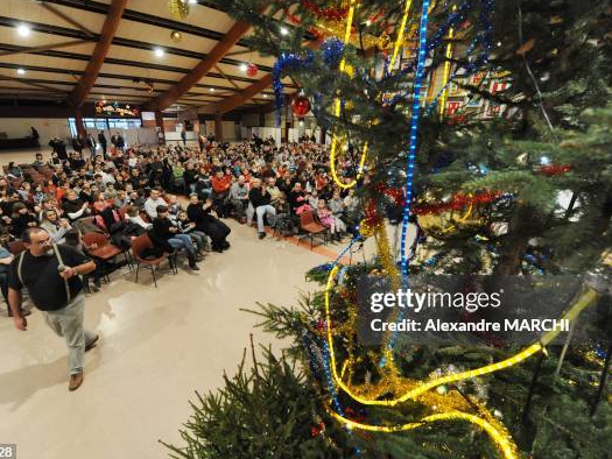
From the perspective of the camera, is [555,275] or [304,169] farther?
[304,169]

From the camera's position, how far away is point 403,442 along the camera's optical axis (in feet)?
3.16

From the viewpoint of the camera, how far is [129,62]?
481 inches

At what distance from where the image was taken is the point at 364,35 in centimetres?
129

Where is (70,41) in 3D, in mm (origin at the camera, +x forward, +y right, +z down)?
(9835, -8082, -6442)

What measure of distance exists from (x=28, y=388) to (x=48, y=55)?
1362 cm

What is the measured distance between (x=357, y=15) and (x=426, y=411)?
4.87ft

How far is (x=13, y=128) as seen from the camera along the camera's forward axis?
713 inches

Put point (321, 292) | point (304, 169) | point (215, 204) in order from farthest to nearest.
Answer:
point (304, 169), point (215, 204), point (321, 292)

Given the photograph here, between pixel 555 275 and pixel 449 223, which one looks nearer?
pixel 555 275

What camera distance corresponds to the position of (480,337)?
1111 millimetres

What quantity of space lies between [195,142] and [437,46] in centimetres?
2536

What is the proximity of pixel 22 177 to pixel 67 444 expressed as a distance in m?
9.60

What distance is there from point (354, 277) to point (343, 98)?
92cm

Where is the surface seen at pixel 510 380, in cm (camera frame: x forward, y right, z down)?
(108, 71, 53)

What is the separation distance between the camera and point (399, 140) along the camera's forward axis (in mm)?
905

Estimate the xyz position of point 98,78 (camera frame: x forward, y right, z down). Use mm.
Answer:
(13968, -10080, -7308)

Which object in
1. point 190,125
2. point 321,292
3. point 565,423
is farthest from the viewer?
point 190,125

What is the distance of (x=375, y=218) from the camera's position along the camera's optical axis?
1.08 m

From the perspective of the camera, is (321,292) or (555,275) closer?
(555,275)

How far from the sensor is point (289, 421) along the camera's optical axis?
1.27 metres

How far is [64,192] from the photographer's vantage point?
216 inches

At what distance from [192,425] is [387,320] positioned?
1.09 meters
